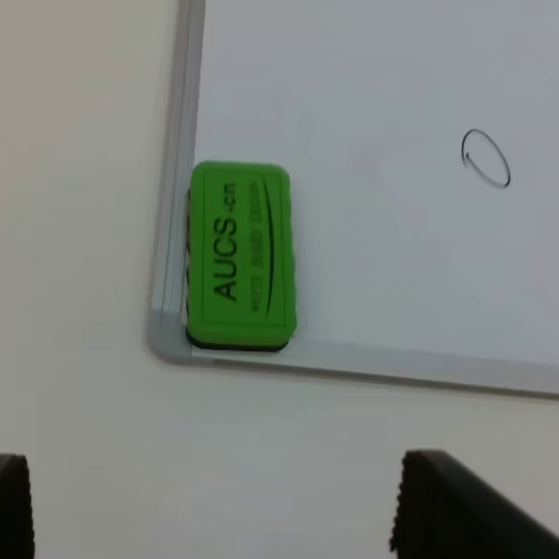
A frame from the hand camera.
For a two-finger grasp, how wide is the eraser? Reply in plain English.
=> From the image, the width of the eraser is estimated at 0.059 metres.
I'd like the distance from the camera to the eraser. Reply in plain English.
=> In this image, the depth of the eraser is roughly 0.403 metres.
